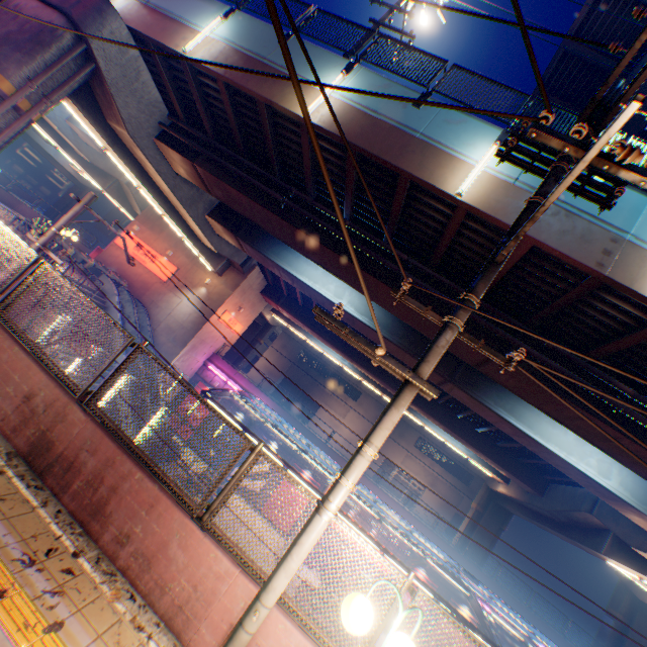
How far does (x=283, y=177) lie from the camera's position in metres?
13.0

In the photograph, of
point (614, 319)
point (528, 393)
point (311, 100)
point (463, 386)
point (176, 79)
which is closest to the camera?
point (614, 319)

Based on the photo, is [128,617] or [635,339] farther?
[635,339]

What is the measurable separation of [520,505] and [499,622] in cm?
1692

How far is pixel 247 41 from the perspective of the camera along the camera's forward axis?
10.5 m

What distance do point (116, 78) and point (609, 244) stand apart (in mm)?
16450

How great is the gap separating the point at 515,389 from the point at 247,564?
35.4 feet

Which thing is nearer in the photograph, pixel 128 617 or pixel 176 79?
pixel 128 617

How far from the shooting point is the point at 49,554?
147 inches

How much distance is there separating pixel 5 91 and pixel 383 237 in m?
12.9

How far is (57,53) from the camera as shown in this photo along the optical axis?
1057cm

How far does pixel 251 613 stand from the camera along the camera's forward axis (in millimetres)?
3309

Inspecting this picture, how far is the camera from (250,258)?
85.8ft

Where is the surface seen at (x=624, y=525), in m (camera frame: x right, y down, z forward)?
(15.19, 10.19, 16.34)

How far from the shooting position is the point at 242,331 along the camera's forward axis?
3147 centimetres

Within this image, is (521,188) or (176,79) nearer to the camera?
(521,188)

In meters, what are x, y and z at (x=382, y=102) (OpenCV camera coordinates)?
(1.70, -6.34, 9.28)

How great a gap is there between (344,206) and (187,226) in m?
13.3

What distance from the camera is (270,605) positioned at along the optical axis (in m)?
3.33

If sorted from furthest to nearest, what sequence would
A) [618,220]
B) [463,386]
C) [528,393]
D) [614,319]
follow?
[463,386], [528,393], [614,319], [618,220]

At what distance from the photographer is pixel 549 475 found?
2269cm

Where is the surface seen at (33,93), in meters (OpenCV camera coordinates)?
(-9.55, -7.59, 10.67)

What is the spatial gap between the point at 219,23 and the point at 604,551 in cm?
3075
